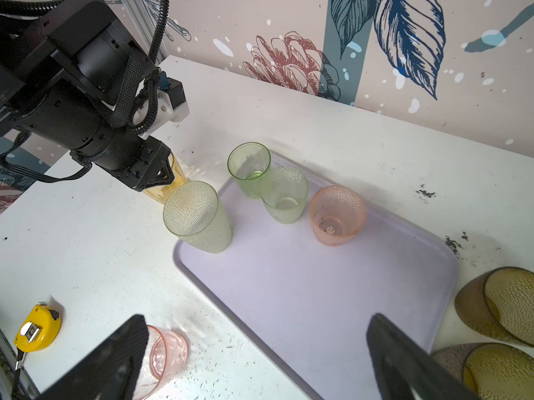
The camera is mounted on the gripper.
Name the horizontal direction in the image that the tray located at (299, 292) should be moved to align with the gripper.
Left.
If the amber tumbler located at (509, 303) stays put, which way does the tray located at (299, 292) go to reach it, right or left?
Right.
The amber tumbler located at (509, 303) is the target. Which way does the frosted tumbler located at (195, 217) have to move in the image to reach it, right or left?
Right.
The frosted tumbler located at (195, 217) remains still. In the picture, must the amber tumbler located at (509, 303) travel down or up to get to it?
Up.
